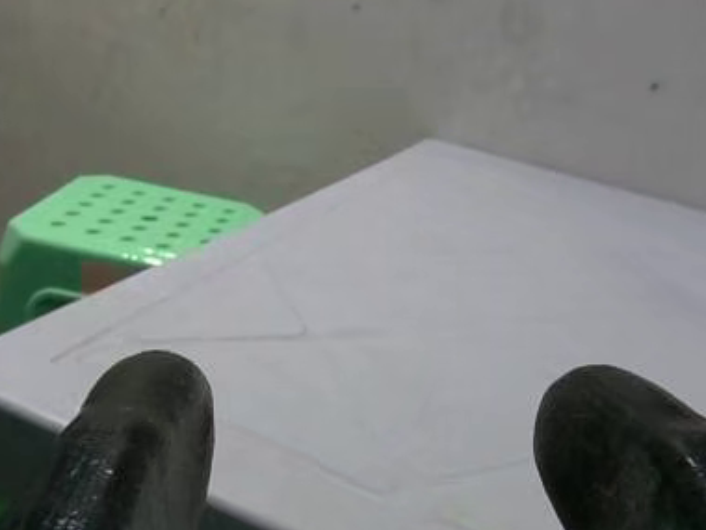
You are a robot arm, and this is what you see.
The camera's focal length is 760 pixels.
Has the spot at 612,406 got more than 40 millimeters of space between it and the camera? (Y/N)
Y

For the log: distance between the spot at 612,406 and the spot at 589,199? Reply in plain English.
About 788 millimeters.

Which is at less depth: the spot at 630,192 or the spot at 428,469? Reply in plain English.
The spot at 428,469 is nearer the lens.

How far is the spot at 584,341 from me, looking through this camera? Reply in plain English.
Roughly 427 millimeters from the viewpoint.

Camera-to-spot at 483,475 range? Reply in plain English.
About 278 millimeters.

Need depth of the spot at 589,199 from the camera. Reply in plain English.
About 837 millimeters from the camera.

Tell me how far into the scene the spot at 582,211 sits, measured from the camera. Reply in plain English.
The camera is 786 millimeters from the spot at 582,211.

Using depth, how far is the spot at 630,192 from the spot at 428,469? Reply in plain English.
They're about 721 millimeters apart.

